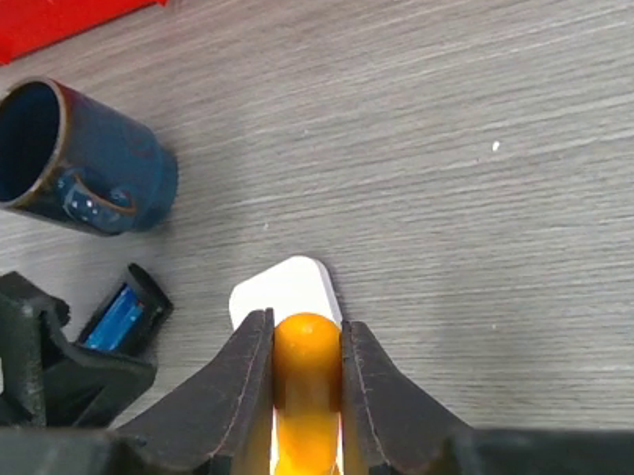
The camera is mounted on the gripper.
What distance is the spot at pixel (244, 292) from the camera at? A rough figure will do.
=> 28 centimetres.
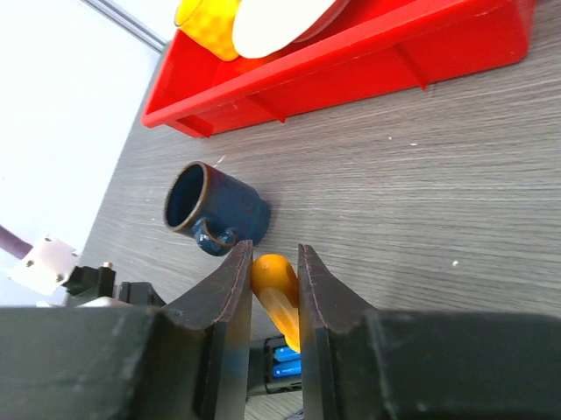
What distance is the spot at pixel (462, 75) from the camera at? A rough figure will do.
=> 23 centimetres.
